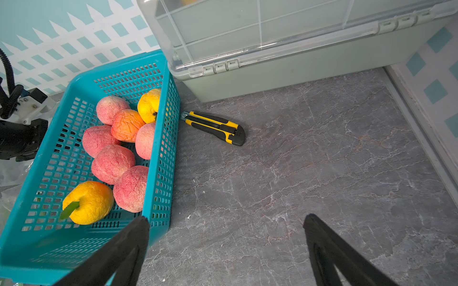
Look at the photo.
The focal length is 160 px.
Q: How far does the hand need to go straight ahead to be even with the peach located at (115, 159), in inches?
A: 7.5
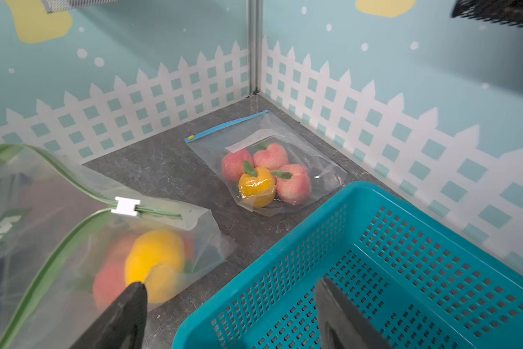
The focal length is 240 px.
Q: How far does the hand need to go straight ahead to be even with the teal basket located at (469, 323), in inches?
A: 5.2
